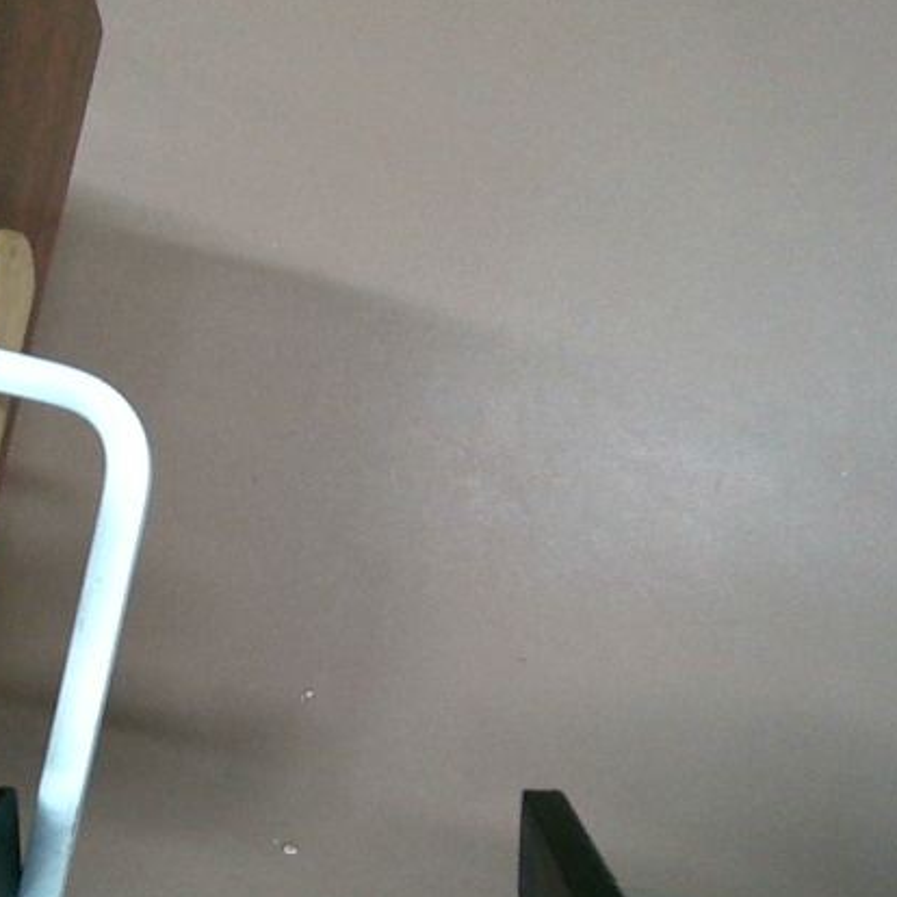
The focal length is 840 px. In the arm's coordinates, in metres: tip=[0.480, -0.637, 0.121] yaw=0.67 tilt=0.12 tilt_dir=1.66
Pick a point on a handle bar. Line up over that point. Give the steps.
Handle bar: pixel (107, 614)
Spot straight below the gripper: (272, 699)
Offset right in the image ≈ -0.027 m
Offset up in the image ≈ 0.046 m
Image right, in the arm's axes = (cos(yaw), sin(yaw)) = (cos(0.67), sin(0.67)) = (0.784, 0.621)
Image up, in the arm's axes = (-sin(yaw), cos(yaw)) = (-0.621, 0.784)
Move = offset right * image right + offset up * image up = -0.027 * (0.784, 0.621) + 0.046 * (-0.621, 0.784) = (-0.050, 0.019) m
New position = tip + move = (0.480, -0.637) + (-0.050, 0.019) = (0.430, -0.618) m
Length of the move = sqrt((-0.050)^2 + 0.019^2) = 0.053 m
Lined up to begin with (within 0.02 m)? 0.053 >= 0.02, so no
